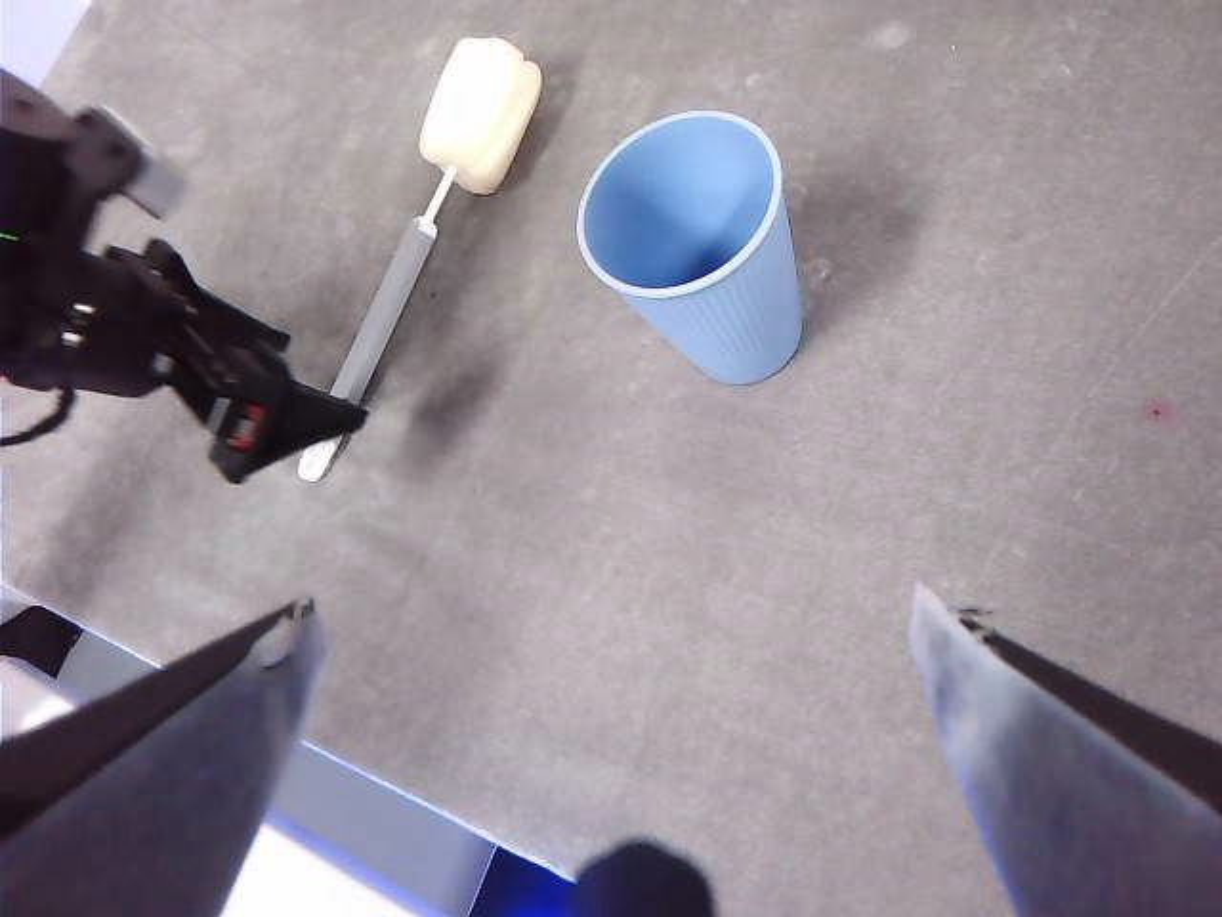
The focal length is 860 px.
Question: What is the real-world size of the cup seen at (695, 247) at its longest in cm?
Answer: 11.4 centimetres

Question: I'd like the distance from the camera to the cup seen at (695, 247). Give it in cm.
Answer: 40.8 centimetres

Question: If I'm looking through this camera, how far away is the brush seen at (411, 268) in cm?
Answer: 50.4 centimetres

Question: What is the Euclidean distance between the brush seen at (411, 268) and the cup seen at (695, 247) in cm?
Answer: 18.6 centimetres

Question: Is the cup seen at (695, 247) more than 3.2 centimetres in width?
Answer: Yep

